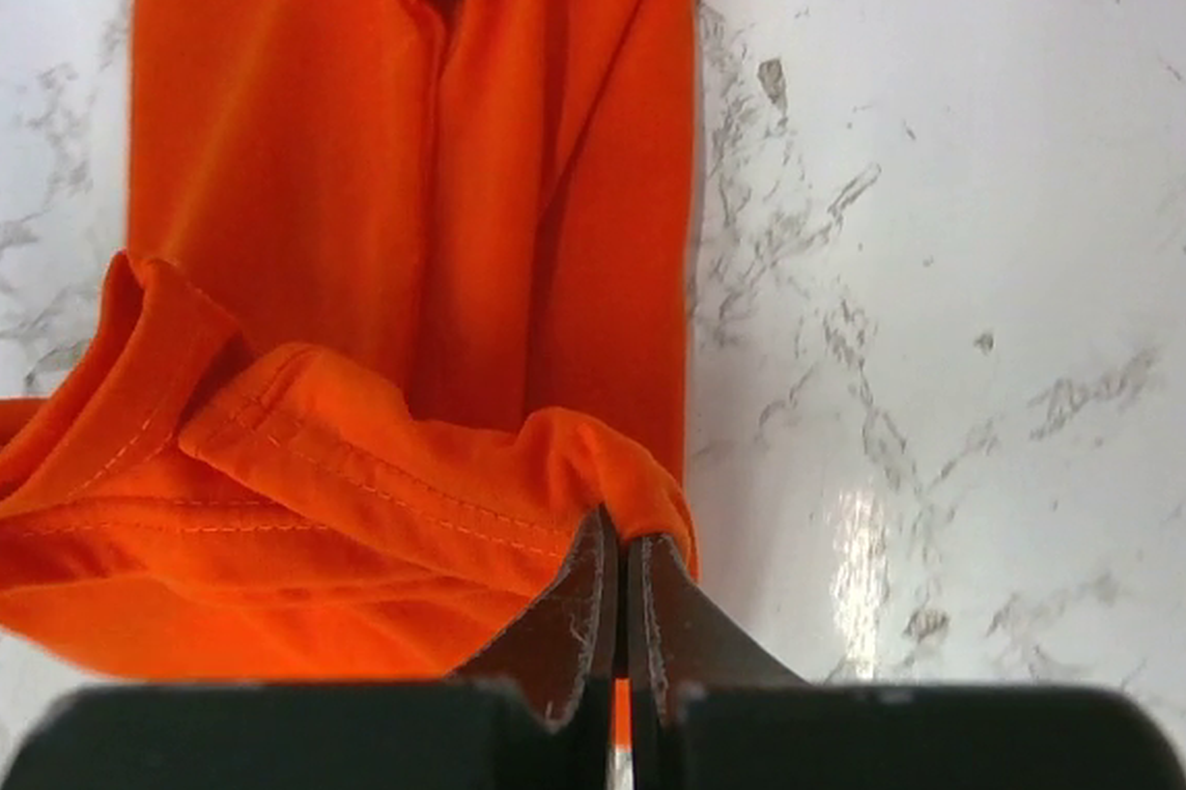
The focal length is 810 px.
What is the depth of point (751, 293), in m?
0.236
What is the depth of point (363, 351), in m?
0.232
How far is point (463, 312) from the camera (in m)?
0.230
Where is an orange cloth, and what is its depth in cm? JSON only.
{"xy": [388, 347], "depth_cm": 23.1}
